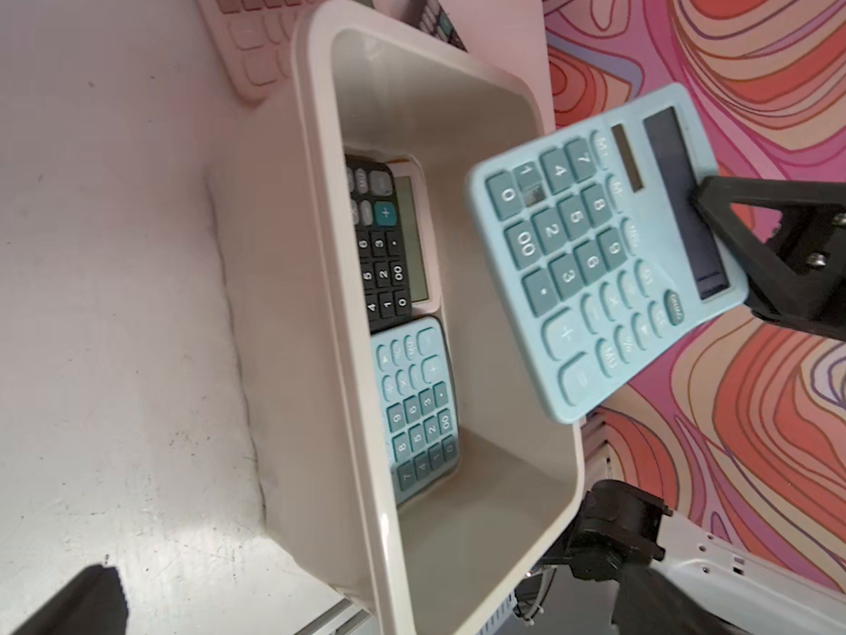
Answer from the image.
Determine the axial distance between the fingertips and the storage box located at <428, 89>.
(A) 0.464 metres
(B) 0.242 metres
(B) 0.242 metres
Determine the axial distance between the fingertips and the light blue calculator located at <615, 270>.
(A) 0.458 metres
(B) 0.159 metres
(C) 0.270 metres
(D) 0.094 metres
(B) 0.159 metres
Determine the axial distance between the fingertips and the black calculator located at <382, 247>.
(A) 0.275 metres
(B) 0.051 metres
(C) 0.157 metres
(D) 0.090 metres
(A) 0.275 metres
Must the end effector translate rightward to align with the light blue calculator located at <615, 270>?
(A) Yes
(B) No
(A) Yes
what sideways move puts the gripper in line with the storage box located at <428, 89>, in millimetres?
right by 19 millimetres
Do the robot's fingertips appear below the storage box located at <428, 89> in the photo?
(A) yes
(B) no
(A) yes
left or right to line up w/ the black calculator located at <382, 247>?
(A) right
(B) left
(B) left
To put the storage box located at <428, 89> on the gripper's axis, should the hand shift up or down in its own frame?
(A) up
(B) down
(A) up
